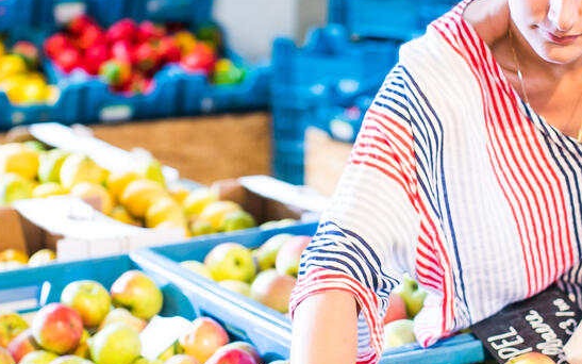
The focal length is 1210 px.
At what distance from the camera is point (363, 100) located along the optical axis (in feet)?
15.6

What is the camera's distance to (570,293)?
2.02m

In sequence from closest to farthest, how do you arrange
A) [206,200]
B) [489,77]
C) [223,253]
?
[489,77], [223,253], [206,200]

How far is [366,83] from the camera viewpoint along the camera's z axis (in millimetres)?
4743

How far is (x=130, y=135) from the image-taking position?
5.11 meters

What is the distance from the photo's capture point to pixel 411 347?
1.99 metres

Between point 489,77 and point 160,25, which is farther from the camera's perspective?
point 160,25

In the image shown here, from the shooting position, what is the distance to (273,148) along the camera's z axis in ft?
18.0

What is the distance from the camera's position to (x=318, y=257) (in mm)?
1570

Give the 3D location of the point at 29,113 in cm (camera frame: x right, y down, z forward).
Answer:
(-104, -27, 494)

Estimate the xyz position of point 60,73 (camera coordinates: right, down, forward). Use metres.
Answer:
(-0.97, -0.45, 5.23)

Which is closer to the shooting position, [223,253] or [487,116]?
[487,116]

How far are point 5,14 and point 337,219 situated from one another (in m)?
4.06

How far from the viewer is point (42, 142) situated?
3.56 metres

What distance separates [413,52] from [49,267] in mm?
1025

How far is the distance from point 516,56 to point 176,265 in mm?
911

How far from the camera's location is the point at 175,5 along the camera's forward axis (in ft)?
19.1

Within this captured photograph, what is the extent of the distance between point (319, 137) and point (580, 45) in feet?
11.3

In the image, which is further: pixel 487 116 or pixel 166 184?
pixel 166 184

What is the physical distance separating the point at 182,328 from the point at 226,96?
10.5ft

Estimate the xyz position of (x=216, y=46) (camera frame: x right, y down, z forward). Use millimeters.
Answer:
(-349, -641, 5797)

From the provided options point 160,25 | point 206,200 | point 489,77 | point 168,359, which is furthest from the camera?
point 160,25

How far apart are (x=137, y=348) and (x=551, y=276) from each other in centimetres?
77
